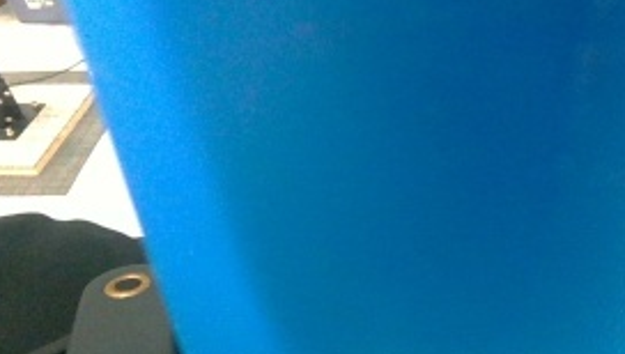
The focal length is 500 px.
- camera to the spot at pixel [175, 332] distance pls
Answer in a sentence.
- The spot at pixel [175, 332] sits 2.6in from the camera.
- What's the distance between the spot at pixel [504, 70] and the spot at pixel [175, 332]? Answer in a sentence.
- As the crow flies, the spot at pixel [504, 70] to the spot at pixel [175, 332] is 2.0in.
- Checking: how far is the spot at pixel [460, 228] from my camera right now? Answer in a sentence.
- Looking through the camera, the spot at pixel [460, 228] is about 1.8in away.
- Need depth of the spot at pixel [449, 313] from the camera. Answer in a sentence.
- From the lens, the spot at pixel [449, 313] is about 2.0in away.
- Which of these is closer to the viewer: the spot at pixel [283, 141] or the spot at pixel [19, 141]? Answer in a sentence.
- Of the spot at pixel [283, 141] and the spot at pixel [19, 141], the one in front from the camera's view is the spot at pixel [283, 141].
- How far away does the spot at pixel [504, 70] sit from the point where this was shot? Answer in a sentence.
- Seen from the camera, the spot at pixel [504, 70] lies at a depth of 1.5in.
- please estimate depth for the spot at pixel [492, 203]
Answer in a sentence.
- From where the picture was taken, the spot at pixel [492, 203] is about 1.7in away.
- Kindly provide the distance between the spot at pixel [19, 141] and the spot at pixel [492, 203]. Answer in a sentence.
- As the crow flies, the spot at pixel [19, 141] to the spot at pixel [492, 203] is 76.3in.
